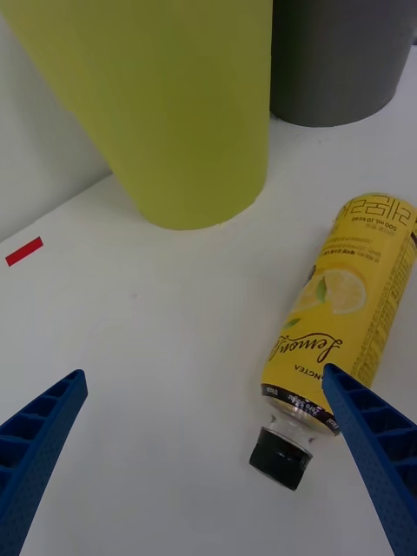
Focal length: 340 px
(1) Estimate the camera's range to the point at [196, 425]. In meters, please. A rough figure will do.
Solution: roughly 0.25m
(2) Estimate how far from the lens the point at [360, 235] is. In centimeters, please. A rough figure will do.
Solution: roughly 23cm
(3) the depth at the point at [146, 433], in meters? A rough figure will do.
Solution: roughly 0.25m
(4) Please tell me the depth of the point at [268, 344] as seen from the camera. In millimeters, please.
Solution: roughly 270mm
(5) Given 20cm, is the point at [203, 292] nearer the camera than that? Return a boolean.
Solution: false
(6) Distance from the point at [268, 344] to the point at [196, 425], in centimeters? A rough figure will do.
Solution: roughly 8cm
